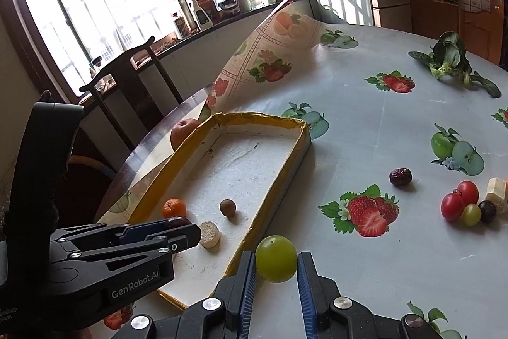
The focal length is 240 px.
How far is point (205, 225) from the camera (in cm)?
29.0
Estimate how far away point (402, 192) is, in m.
0.266
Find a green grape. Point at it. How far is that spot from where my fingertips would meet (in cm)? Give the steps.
Where the fingertips would meet: pixel (276, 262), depth ≈ 12.9 cm
Green grape: pixel (277, 258), depth ≈ 12.0 cm
Ahead = object depth - fingertip depth = 12.0 - 12.9 = -0.9 cm
Right of the fingertips ≈ 0.0 cm
Down from the fingertips ≈ -0.5 cm
Straight-line distance = sqrt(ahead^2 + right^2 + down^2) = sqrt((-0.9)^2 + 0.0^2 + (-0.5)^2) = 1.0 cm
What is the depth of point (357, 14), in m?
1.179
